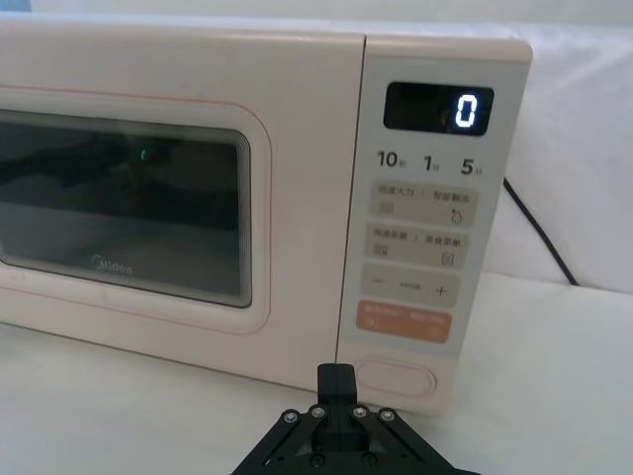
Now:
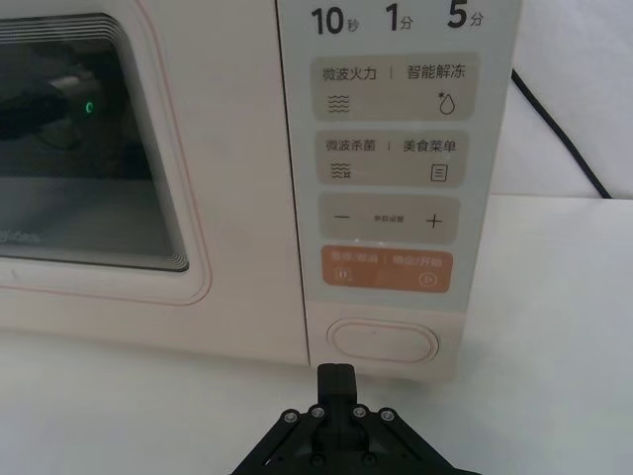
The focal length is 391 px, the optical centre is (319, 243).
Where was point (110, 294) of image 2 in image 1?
[180, 320]
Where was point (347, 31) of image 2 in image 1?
[398, 166]
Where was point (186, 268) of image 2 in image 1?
[248, 306]
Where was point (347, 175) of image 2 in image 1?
[385, 253]
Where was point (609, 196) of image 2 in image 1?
[577, 283]
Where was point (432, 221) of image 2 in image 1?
[439, 290]
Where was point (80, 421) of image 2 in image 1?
[144, 421]
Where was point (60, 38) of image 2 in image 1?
[203, 141]
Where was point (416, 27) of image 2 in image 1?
[442, 170]
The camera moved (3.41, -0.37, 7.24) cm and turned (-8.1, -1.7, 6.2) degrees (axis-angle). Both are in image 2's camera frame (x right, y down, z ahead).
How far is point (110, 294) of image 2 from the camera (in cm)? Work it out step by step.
Same point in image 1: (180, 320)
Lens distortion: small
Corrected for the turn = (180, 320) rotated by (8.1, 1.7, -6.2) degrees = (201, 277)
Shift in x = 201 - 110 = 91 px
Pixels from centre = 201 - 319 = -118 px
Depth = (focal length × move right - pixels from centre × move ahead) / shift = (391 × 3.41 - (-118) × 7.24) / 91 = (1333.31 - (-854.32)) / 91 = 2187.63 / 91 = 24.0 cm
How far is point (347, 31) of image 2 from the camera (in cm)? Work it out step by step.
Same point in image 1: (398, 166)
Lens distortion: small
Corrected for the turn = (398, 166) rotated by (8.1, 1.7, -6.2) degrees = (401, 97)
Shift in y = 97 - 31 = 66 px
Pixels from centre = 97 - 243 = -146 px
Depth = (focal length × move down - pixels from centre × move ahead) / shift = (391 × (-0.37) - (-146) × 7.24) / 66 = (-144.67 - (-1057.04)) / 66 = 912.37 / 66 = 13.8 cm
